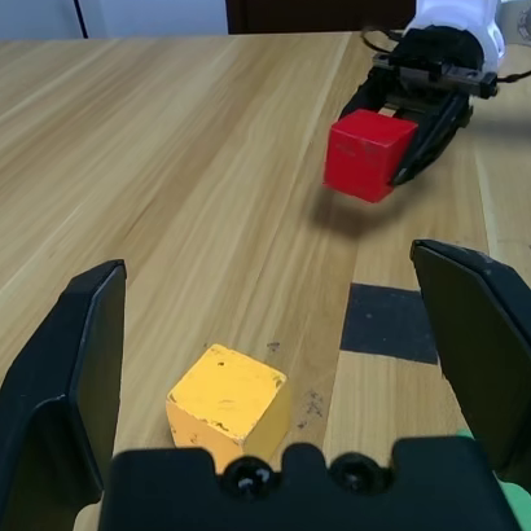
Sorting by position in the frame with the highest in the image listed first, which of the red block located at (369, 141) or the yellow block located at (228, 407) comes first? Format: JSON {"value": "the red block"}
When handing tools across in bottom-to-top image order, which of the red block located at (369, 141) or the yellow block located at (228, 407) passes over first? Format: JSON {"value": "the yellow block"}
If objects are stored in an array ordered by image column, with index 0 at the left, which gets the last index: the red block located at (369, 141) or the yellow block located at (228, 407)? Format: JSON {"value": "the red block"}
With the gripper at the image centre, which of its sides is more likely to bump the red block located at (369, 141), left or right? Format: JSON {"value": "right"}
